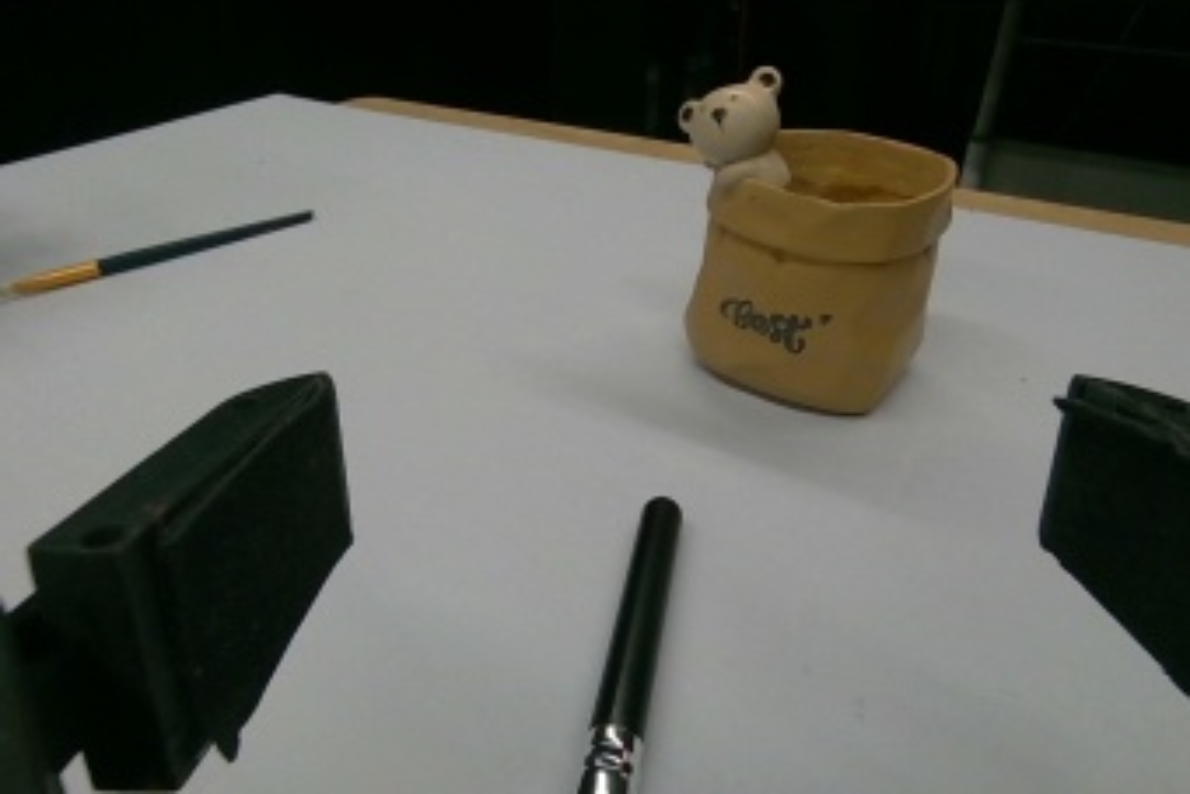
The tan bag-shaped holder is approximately 7.1 cm in width.
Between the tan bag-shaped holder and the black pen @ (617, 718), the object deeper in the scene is the tan bag-shaped holder.
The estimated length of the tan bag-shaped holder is 10.2 cm.
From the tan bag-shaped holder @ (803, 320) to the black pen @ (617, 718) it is 13.4 cm.
